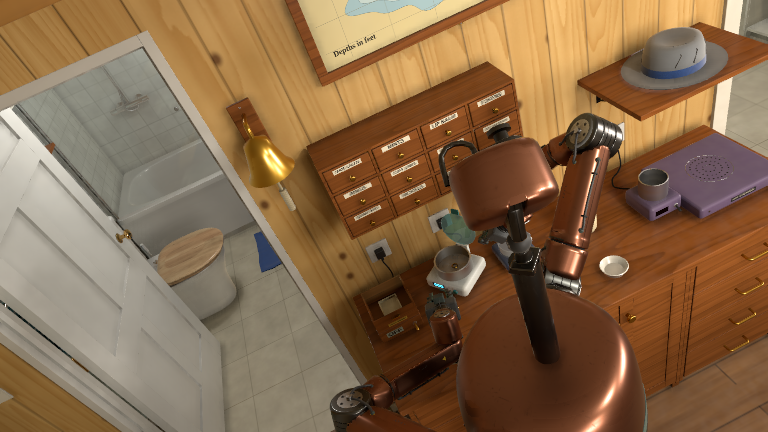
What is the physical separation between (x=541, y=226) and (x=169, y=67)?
1398 millimetres

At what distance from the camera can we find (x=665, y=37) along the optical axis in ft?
5.528

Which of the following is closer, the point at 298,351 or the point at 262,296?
the point at 298,351

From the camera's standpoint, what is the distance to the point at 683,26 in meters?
1.843

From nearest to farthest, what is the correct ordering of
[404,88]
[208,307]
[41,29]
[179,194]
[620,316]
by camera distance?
[41,29]
[404,88]
[620,316]
[208,307]
[179,194]

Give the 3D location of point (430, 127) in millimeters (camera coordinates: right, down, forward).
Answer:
(137, -261, 1533)

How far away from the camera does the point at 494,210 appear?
0.747 meters

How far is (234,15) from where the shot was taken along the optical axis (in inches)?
53.24

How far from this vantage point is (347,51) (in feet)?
4.888

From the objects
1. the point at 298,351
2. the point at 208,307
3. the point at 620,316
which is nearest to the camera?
the point at 620,316

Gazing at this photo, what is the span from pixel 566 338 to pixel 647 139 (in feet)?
4.510

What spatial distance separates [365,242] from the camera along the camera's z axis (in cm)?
192.3

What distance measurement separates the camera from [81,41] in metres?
1.274

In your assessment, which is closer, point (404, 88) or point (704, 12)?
point (404, 88)

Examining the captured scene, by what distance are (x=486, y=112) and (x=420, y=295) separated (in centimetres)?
73.1

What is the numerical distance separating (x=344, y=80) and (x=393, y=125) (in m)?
0.197

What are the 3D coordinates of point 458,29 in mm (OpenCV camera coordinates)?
(226, -565, 1574)

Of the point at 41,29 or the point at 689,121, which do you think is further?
the point at 689,121

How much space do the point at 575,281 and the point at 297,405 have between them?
1.990m

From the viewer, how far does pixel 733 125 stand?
10.787 ft

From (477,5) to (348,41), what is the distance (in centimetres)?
39.9

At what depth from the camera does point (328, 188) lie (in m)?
1.540

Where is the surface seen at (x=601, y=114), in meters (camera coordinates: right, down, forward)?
(0.814, -0.380, 1.947)
